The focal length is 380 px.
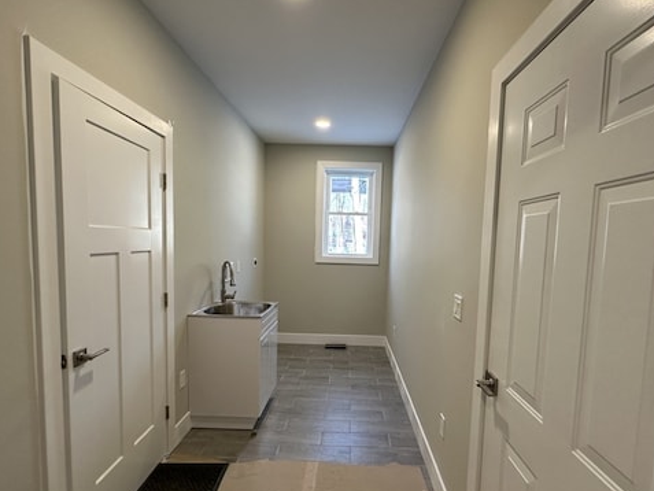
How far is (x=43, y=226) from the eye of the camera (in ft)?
4.86

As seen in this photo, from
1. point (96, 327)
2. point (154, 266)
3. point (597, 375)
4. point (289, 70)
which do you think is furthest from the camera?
point (289, 70)

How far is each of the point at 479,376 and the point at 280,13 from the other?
2133 millimetres

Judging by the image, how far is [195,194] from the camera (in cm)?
292

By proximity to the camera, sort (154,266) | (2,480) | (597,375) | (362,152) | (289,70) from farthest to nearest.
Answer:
(362,152) → (289,70) → (154,266) → (2,480) → (597,375)

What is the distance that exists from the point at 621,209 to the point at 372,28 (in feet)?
6.52

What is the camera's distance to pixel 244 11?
7.21 ft

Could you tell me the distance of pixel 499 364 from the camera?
129 centimetres

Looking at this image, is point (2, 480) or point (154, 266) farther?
point (154, 266)

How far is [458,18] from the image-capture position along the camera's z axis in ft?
6.79

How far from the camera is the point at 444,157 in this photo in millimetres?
2268

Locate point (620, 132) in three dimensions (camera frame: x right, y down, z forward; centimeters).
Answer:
(60, -23, 75)

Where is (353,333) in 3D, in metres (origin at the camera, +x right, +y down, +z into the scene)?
(0.38, 1.25, 5.21)

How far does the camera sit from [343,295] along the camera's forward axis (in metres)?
5.25

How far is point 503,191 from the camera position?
4.42 ft

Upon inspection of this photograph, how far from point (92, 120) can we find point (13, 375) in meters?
1.08

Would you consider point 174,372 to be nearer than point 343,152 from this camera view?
Yes

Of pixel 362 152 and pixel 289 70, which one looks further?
pixel 362 152

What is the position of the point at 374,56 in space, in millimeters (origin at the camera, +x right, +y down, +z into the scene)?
(336, -1275, 2640)

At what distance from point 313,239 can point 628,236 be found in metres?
4.65

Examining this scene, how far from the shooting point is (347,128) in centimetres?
436

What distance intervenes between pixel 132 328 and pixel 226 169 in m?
1.98

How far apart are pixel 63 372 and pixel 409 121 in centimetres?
338
